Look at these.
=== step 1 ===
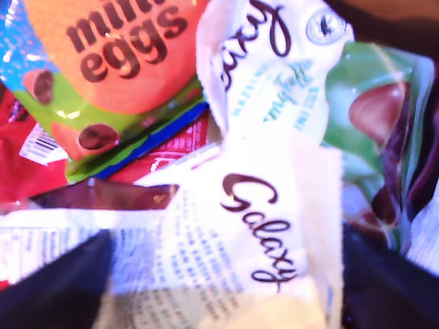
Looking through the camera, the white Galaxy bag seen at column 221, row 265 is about 4.1 in away.
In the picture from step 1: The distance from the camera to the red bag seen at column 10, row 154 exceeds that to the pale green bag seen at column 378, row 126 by 2.1 in.
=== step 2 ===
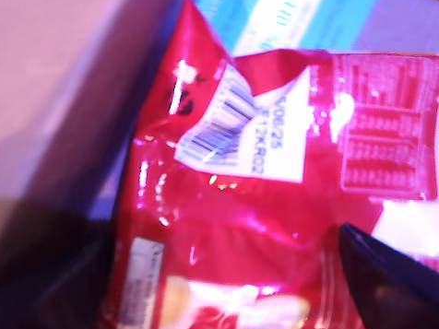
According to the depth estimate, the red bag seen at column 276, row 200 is 5.3 in from the camera.
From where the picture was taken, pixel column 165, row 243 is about 5.0 in away.
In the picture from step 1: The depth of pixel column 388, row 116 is 5.0 in.
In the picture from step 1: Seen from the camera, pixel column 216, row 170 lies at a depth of 4.2 in.
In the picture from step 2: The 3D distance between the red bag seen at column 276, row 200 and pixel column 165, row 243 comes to 1.5 in.
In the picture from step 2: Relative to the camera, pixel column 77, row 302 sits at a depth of 4.3 in.
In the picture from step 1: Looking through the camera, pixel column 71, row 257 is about 4.3 in away.
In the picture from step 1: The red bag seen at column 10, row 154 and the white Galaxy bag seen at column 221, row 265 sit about 4.8 in from each other.
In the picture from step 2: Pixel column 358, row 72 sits 5.4 in from the camera.
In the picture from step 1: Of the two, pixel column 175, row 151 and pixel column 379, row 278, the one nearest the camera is pixel column 379, row 278.
